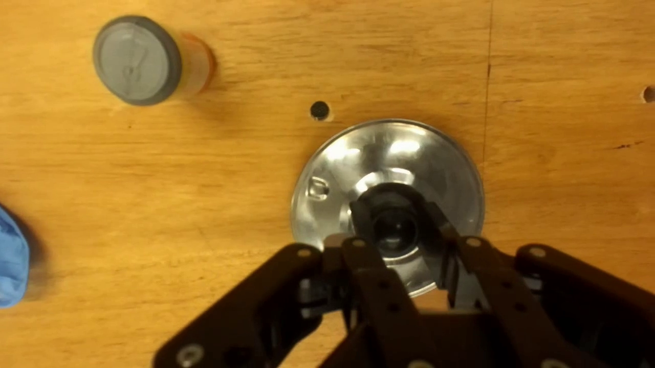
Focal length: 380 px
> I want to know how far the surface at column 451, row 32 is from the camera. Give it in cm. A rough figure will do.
Roughly 17 centimeters.
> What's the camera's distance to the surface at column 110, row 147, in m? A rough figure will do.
Approximately 0.18 meters.
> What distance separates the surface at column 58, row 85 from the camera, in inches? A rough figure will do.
Close to 7 inches.
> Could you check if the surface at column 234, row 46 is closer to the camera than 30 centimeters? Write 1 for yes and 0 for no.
1
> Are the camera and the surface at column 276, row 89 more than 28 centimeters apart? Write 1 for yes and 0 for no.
0
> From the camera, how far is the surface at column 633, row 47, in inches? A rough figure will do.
7 inches.
